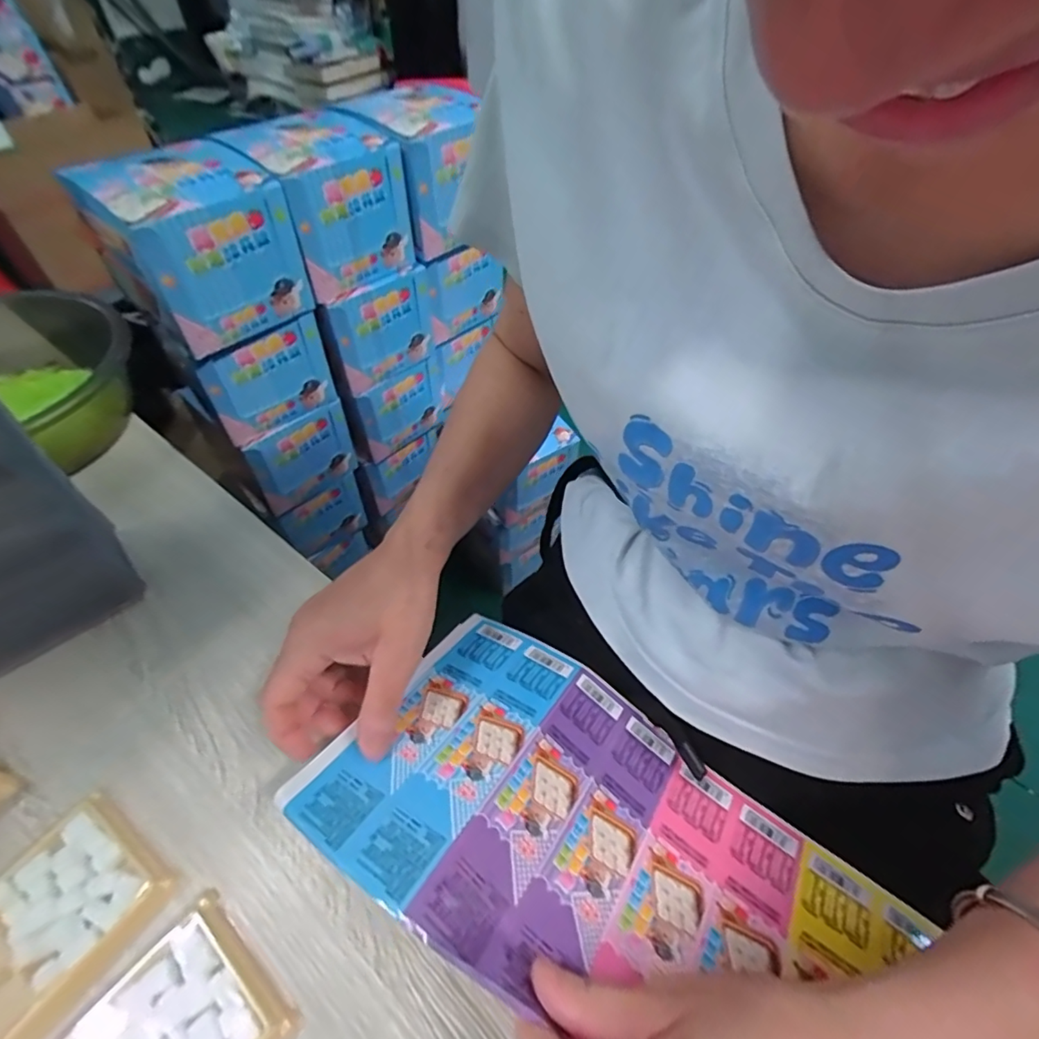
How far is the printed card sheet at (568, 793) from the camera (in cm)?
27.2
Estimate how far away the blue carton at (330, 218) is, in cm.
61.0
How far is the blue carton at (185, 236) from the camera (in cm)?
53.4
